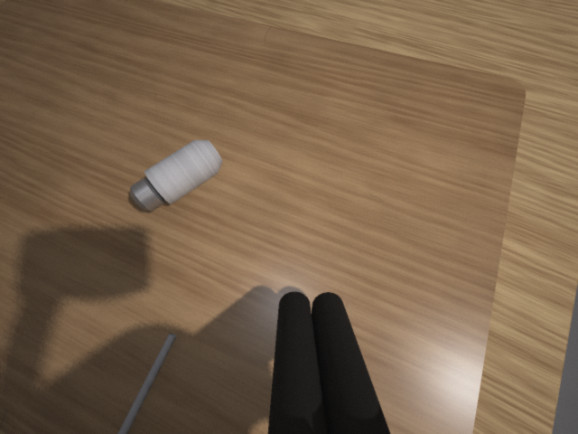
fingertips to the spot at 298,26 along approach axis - 6 inches.
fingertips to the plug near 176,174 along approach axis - 2 inches.
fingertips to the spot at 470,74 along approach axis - 4 inches.
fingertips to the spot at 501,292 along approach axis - 1 inch.
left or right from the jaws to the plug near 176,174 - Left.
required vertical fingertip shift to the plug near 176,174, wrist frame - 2 inches up.
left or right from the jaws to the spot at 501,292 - Right.
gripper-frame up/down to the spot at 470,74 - 5 inches up.
